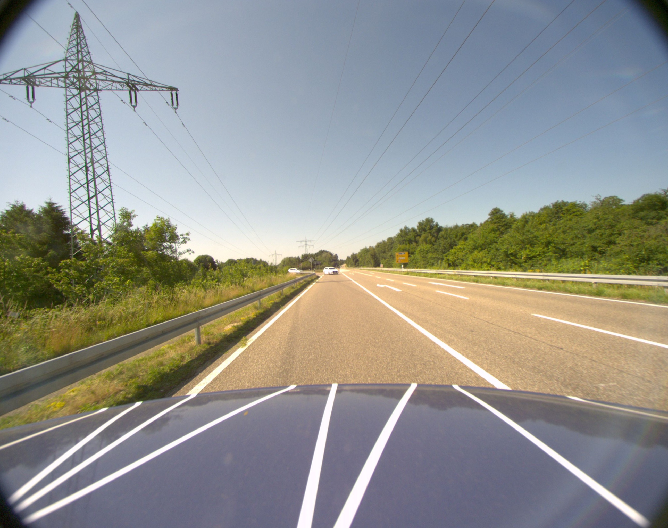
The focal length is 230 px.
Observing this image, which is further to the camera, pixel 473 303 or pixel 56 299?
pixel 56 299

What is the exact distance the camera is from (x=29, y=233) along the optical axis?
1063 inches

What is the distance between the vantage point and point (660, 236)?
1109 inches

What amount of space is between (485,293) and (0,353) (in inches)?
631

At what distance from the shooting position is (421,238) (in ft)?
256

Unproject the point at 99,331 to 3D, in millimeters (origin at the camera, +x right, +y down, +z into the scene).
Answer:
(-6281, 1730, 6252)

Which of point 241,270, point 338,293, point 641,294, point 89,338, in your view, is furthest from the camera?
point 241,270

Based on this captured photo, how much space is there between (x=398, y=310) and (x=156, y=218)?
2064 centimetres

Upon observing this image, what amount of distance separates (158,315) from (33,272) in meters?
5.48

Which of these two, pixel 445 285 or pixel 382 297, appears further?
pixel 445 285

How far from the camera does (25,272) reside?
8587 millimetres

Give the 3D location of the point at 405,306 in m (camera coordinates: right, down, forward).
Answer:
(2.80, 1.58, 9.36)

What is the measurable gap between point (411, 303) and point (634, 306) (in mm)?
6865

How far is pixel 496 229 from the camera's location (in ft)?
150

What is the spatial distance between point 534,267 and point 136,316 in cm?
2939

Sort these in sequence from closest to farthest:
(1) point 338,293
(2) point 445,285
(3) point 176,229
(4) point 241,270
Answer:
1. (1) point 338,293
2. (2) point 445,285
3. (3) point 176,229
4. (4) point 241,270

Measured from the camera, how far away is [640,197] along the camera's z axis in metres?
55.8

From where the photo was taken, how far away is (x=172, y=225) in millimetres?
19645

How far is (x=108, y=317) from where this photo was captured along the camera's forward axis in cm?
751

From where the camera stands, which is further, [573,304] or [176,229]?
[176,229]

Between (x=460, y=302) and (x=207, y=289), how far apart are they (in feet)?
44.2

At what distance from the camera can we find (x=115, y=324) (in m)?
7.25

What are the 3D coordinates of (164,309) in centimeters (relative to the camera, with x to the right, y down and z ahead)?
(-667, 168, 914)
